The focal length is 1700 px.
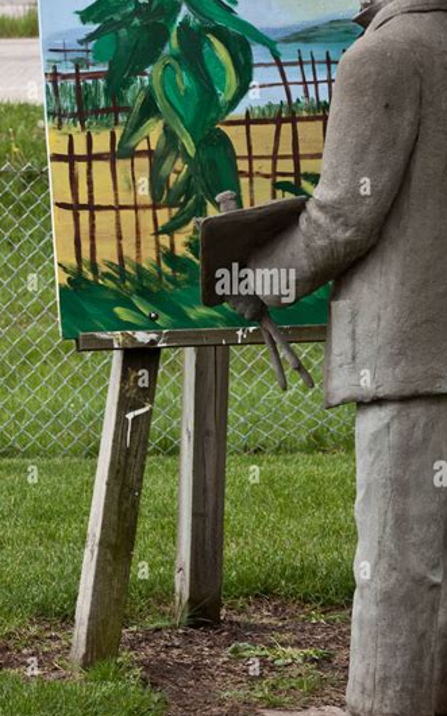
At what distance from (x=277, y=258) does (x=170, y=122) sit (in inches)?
37.3

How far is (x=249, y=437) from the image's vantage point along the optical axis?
851 centimetres

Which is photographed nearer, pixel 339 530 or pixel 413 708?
pixel 413 708

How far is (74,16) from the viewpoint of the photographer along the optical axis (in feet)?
17.0

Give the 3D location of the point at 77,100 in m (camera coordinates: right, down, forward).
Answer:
(-0.45, -0.79, 5.21)

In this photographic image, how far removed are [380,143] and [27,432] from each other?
4.64 meters

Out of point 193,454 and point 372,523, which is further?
point 193,454

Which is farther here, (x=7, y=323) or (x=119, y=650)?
(x=7, y=323)

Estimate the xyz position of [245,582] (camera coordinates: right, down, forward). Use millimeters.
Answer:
(80, 835, 6334)

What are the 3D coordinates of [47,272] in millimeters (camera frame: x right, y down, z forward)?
(-1037, -507, 10051)

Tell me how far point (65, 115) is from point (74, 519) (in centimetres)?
232

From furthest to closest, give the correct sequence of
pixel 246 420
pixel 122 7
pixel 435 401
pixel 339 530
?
pixel 246 420
pixel 339 530
pixel 122 7
pixel 435 401

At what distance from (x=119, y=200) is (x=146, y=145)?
0.63 feet

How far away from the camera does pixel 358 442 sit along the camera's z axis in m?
4.56

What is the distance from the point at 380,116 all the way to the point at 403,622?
1317mm

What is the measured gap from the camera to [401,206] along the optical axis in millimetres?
4344

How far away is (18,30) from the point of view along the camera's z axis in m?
15.2

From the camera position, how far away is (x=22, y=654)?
569 cm

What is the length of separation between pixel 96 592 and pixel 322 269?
1.48 metres

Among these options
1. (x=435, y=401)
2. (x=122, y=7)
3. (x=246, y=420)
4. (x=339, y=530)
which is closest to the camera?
(x=435, y=401)

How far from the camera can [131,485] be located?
5326mm

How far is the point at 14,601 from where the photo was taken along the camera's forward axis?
6033 mm

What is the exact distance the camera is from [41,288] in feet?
32.7
